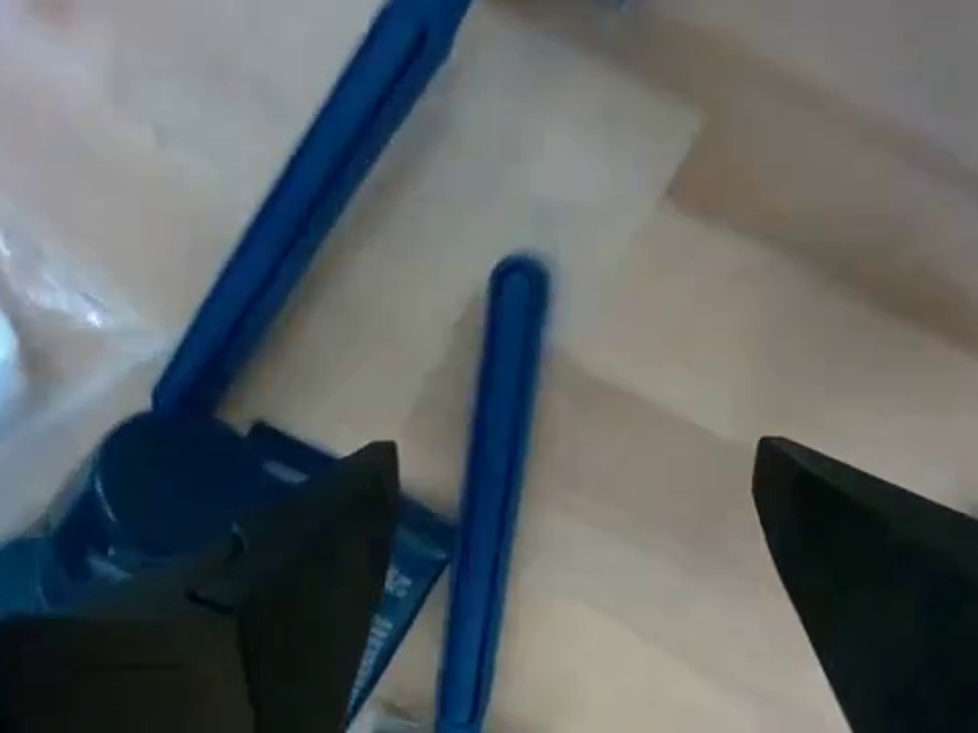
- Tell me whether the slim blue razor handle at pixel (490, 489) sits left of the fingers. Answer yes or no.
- yes
